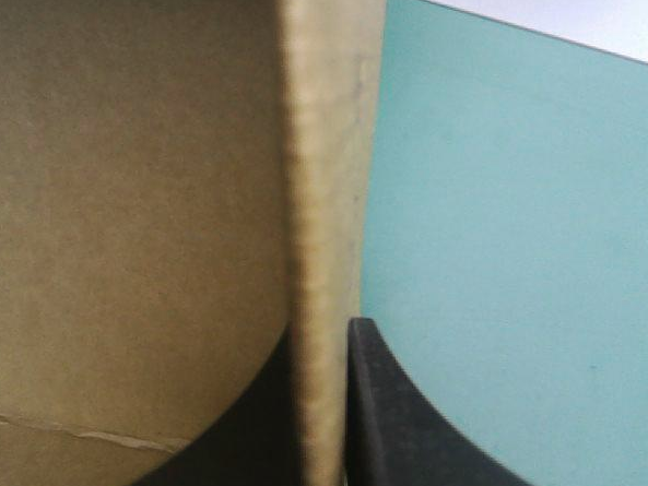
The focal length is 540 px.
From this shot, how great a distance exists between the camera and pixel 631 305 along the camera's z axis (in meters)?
0.319

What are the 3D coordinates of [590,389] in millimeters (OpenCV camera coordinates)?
(147, 80, 305)

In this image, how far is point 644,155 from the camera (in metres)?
0.350

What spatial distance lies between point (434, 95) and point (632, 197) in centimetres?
14.2

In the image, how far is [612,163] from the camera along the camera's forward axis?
1.148 feet

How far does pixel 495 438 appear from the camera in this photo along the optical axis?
0.983 ft

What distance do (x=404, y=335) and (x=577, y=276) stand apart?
110 millimetres

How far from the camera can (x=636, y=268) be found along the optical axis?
0.326 metres

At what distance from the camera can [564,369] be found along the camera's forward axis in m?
0.309

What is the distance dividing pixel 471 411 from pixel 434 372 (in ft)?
0.090

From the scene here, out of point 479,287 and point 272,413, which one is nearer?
point 272,413

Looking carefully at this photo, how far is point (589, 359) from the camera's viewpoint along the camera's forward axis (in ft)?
1.018

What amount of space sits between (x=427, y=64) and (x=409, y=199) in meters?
0.107

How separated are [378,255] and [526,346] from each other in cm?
9.9

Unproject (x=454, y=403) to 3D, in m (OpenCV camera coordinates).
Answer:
(0.072, 0.089, 0.307)

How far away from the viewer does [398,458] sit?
0.070 meters

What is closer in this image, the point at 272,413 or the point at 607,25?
the point at 272,413

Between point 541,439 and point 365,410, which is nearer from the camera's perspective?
point 365,410

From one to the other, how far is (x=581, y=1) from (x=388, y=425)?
414 millimetres

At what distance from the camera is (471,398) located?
307 mm

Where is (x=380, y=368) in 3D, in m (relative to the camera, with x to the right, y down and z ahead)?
(0.010, 0.022, 0.096)
